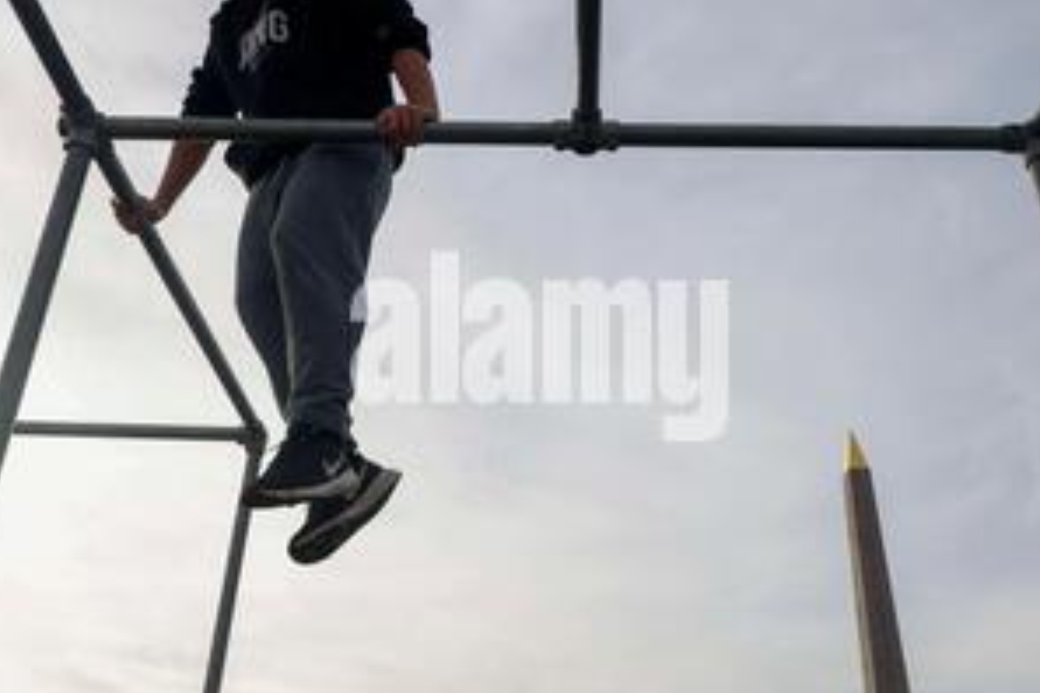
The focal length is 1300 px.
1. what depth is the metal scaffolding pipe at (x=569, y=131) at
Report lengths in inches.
About 106.8 inches.
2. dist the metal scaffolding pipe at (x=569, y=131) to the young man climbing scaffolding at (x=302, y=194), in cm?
About 60.6 centimeters.
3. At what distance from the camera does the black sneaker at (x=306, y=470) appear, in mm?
About 2658 millimeters.
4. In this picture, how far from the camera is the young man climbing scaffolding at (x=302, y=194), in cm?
About 284.7 centimeters.
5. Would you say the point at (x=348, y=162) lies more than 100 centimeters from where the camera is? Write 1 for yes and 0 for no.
1
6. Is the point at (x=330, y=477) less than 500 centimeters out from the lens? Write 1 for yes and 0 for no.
1
